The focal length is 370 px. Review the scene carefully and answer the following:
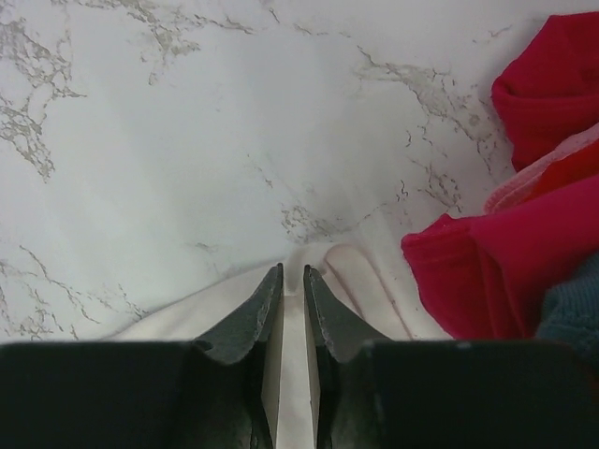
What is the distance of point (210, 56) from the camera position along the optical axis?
18.0 centimetres

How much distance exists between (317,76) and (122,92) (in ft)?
0.348

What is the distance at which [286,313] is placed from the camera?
0.610 feet

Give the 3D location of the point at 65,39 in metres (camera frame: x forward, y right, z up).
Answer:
(0.198, -0.127, 0.102)

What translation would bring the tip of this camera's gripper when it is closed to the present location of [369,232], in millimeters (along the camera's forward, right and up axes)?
(23, 35, 17)

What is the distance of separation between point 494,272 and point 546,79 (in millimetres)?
81

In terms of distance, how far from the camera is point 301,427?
19.2 cm

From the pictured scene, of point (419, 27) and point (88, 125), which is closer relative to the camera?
point (419, 27)

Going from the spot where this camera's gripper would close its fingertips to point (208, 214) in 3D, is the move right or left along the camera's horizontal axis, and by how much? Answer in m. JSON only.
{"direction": "left", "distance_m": 0.045}

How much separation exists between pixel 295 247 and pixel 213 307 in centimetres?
5.6

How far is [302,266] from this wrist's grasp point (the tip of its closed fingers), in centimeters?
3.3

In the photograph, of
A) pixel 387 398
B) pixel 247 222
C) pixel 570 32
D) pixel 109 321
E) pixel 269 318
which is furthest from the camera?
pixel 109 321

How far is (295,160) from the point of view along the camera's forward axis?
176mm

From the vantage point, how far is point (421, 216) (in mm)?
166

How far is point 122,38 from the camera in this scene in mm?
190

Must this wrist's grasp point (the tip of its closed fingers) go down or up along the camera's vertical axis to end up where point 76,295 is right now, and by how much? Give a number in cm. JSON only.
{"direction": "down", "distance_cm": 2.1}

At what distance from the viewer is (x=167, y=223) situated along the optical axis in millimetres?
196

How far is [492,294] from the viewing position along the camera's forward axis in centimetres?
11.0

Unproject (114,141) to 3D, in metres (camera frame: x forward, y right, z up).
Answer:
(0.198, -0.100, 0.046)

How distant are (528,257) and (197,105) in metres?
0.159

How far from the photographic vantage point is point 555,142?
13.4 centimetres

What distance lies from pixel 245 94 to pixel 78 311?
162mm

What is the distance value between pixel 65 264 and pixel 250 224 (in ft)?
0.395

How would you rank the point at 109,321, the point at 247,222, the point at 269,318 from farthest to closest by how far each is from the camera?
the point at 109,321 > the point at 247,222 > the point at 269,318

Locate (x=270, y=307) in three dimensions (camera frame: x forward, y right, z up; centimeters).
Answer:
(10.2, -0.7, -2.3)

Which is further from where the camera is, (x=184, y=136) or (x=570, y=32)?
(x=184, y=136)

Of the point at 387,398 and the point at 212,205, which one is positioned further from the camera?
the point at 212,205
